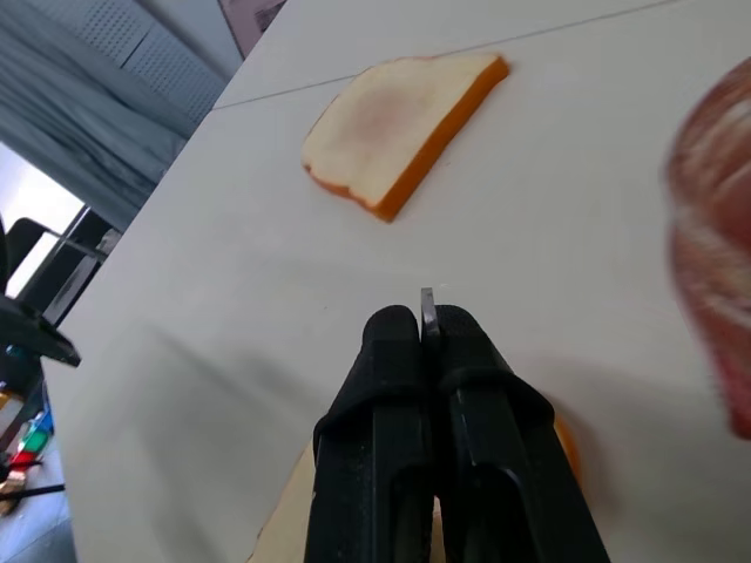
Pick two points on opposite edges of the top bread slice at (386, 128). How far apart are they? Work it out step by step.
Real span ~ 11.4 cm
Edge pixels: (336, 193), (444, 56)
Span in the image = sqrt((444 - 336)**2 + (193 - 56)**2) = 174 px
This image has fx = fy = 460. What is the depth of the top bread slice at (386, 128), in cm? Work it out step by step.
Depth = focal length * real span / span in the image = 460 * 11.4 / 174 = 30.1 cm
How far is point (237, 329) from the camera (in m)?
0.315
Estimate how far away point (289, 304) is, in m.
0.290
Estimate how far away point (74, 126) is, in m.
1.306
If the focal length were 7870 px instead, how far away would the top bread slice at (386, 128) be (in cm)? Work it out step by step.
Depth = focal length * real span / span in the image = 7870 * 11.4 / 174 = 515.6 cm
